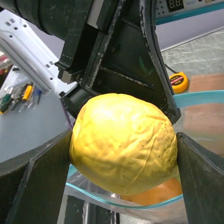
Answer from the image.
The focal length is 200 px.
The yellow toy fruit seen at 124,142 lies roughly 3 cm from the fingertips.
